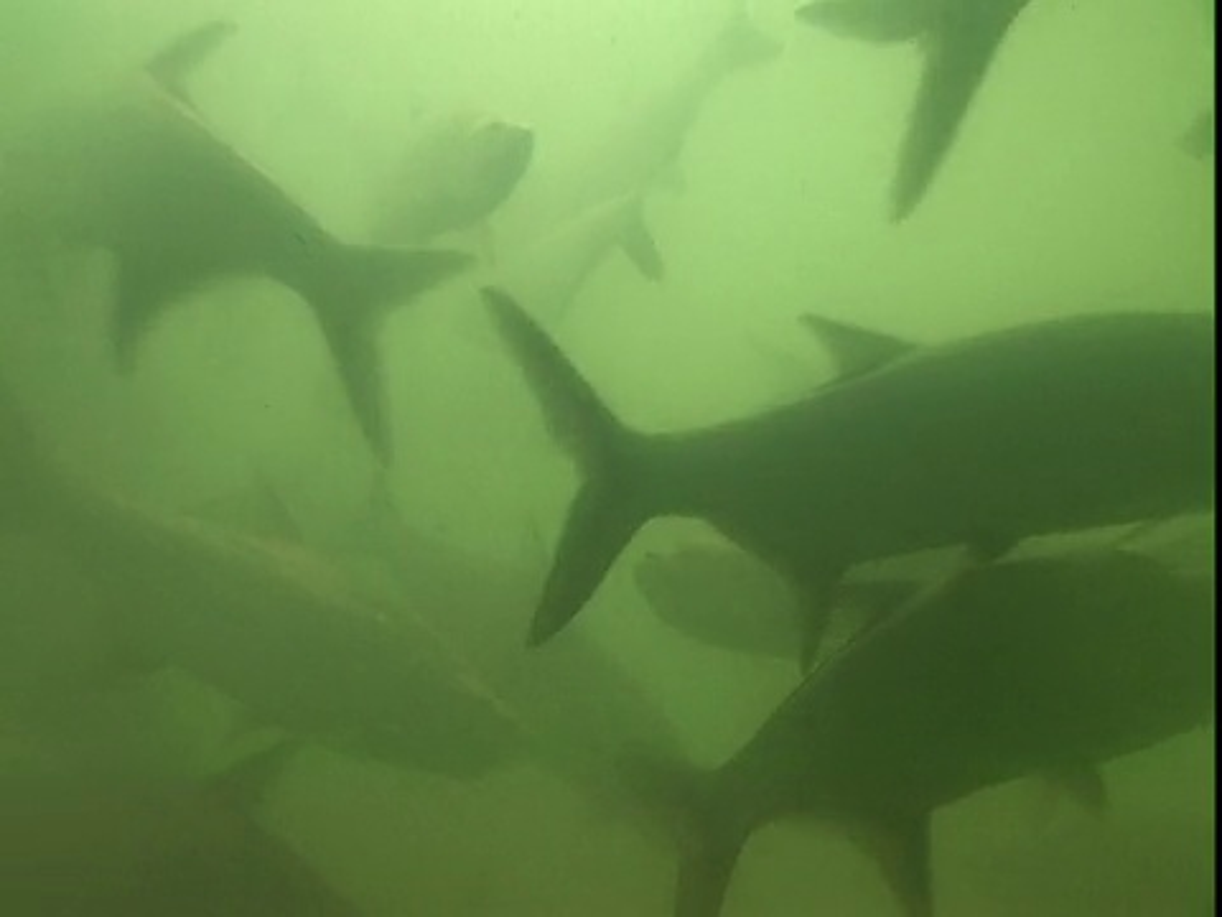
- Taking 8 ft as the threshold, is the spot at pixel column 869, row 143 beyond it from the camera? Write 1 for yes and 0 for no.
- 1
- Could you work out the distance between the spot at pixel column 210, row 118 and the spot at pixel column 1172, row 49? (Unit: feet) A rough figure will do. Reply in plain English.
- Estimated: 5 ft.
- Tell me how far into the scene the shadowy fish shape seen at column 897, row 454 sits, measured from the camera. (Unit: feet) A rough figure will do. Reply in plain English.
- Its depth is about 14 ft.
- Depth of the spot at pixel column 334, row 59 from the viewer? (Unit: feet) A rough figure will do. Reply in plain English.
- Somewhere near 14 ft.
